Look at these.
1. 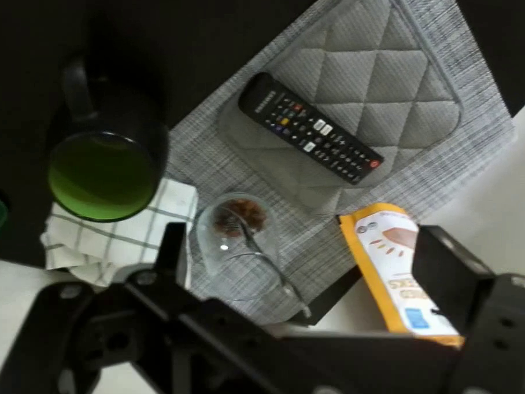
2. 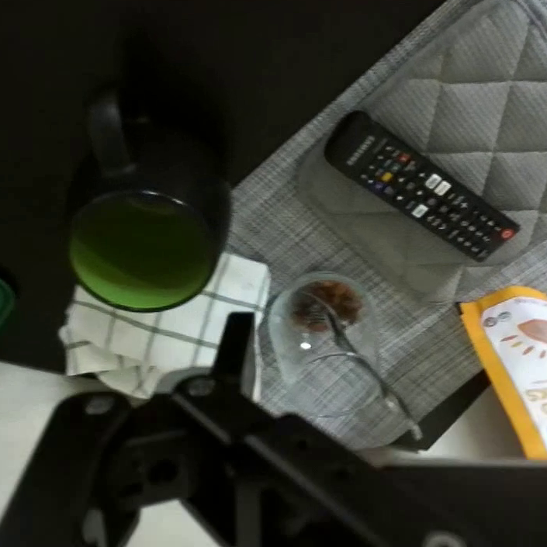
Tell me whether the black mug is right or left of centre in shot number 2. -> left
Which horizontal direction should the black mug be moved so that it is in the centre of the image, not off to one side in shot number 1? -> right
